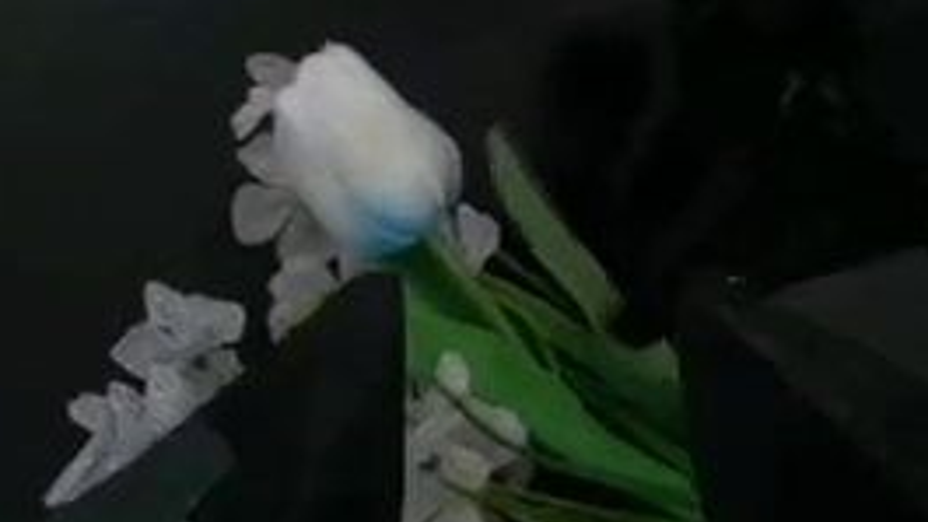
**Question:** Is the breadth of the white tulip at 372,159 smaller than 20 mm? (yes/no)
**Answer:** no

**Question:** Can you estimate how long the white tulip at 372,159 is?
**Answer:** 45 mm, roughly.

**Question:** What's the depth of the white tulip at 372,159 in this frame?
**Answer:** 248 mm.

